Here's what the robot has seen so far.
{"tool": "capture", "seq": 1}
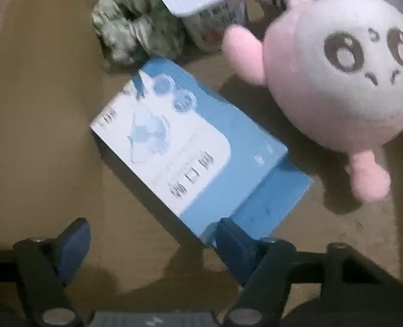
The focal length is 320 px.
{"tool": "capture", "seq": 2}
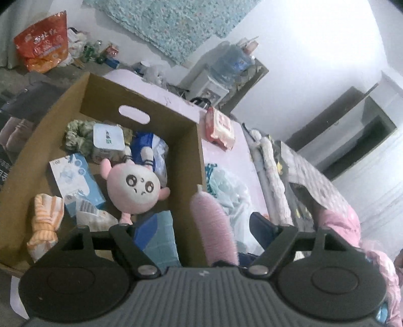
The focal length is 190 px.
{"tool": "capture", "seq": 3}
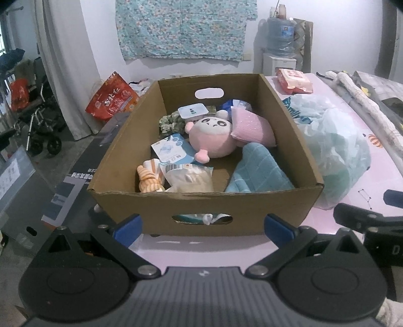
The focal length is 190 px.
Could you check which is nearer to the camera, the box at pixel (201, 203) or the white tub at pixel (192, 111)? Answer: box
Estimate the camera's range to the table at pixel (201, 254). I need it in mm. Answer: 252
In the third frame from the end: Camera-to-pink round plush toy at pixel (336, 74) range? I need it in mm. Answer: 128
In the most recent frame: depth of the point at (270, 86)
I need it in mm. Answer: 355
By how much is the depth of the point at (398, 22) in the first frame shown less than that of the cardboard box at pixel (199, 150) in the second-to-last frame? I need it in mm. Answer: 247
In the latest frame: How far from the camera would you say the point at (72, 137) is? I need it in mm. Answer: 1391
